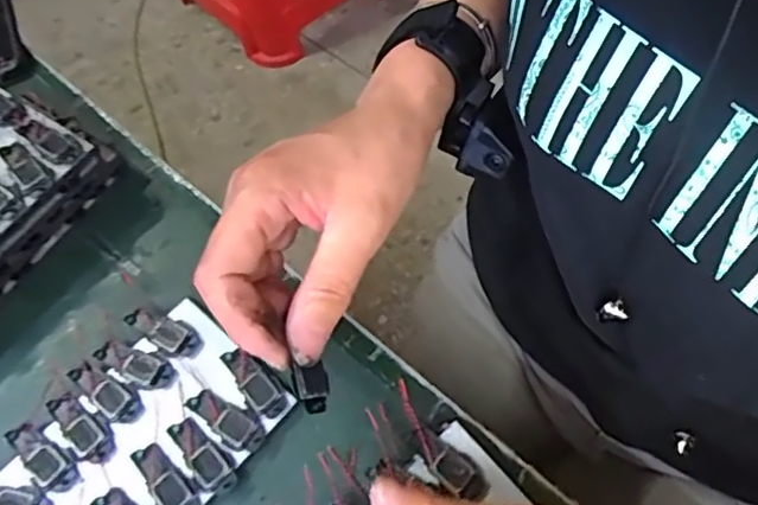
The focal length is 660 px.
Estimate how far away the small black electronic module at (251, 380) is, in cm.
31.4
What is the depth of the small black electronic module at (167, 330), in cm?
32.6
